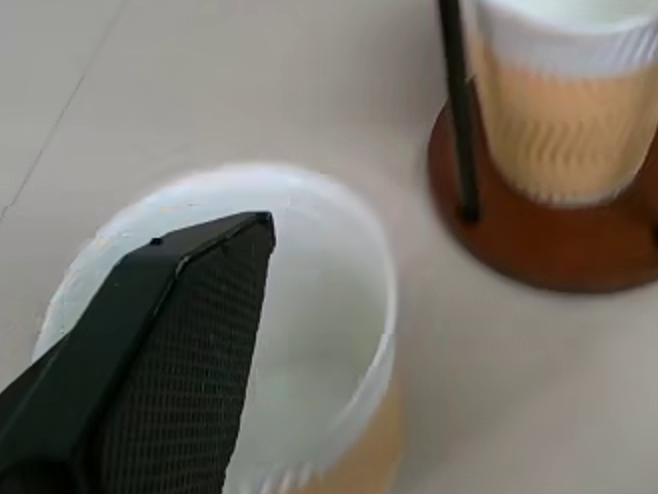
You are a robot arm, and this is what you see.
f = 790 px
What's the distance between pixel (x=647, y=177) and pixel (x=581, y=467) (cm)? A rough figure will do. 10 cm
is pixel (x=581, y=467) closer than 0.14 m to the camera No
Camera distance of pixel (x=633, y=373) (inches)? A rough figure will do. 9 in
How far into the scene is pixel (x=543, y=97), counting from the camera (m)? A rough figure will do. 0.20 m
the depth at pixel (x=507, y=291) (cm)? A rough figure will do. 25 cm
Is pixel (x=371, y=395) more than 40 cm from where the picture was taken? No
